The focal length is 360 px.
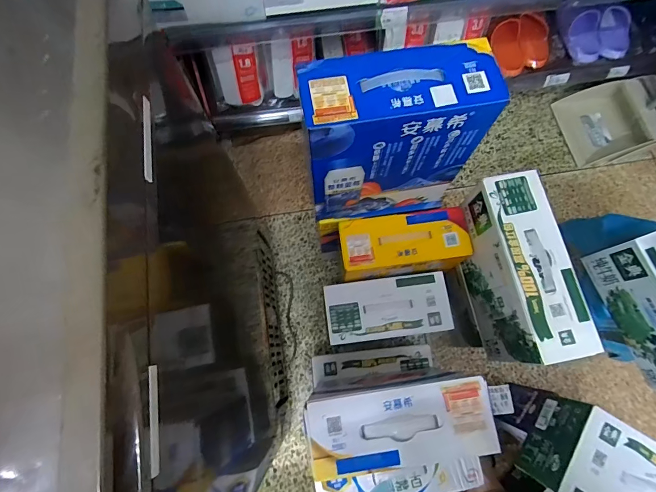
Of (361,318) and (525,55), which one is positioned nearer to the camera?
(361,318)

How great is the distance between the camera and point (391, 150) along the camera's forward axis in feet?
1.757

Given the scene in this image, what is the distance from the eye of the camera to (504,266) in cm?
64.1

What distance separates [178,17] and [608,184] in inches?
52.93

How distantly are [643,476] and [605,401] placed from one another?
1.455 feet

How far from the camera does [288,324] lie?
3.333ft

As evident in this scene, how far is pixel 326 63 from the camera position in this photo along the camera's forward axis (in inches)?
18.93

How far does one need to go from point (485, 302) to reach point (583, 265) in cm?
24.2

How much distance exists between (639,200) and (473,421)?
114.2 cm

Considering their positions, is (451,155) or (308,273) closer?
(451,155)

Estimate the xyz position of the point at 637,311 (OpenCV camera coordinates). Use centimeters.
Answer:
(58.8, 12.3, 68.2)

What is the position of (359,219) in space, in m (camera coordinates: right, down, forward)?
(0.066, -0.057, 0.763)

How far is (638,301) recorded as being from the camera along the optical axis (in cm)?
67.5

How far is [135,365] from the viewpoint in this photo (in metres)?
0.238

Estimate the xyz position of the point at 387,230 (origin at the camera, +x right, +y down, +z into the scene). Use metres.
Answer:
(0.125, -0.031, 0.759)

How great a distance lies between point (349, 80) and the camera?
0.478 metres

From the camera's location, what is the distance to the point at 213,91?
101.1 centimetres

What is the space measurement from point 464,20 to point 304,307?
89.0 centimetres

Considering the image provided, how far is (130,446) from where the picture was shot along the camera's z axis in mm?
224

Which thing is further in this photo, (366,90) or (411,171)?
(411,171)

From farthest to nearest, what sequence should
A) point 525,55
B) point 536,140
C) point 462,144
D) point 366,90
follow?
point 536,140 → point 525,55 → point 462,144 → point 366,90

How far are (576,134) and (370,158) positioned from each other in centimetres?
110.6

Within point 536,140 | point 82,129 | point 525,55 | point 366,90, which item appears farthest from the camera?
point 536,140
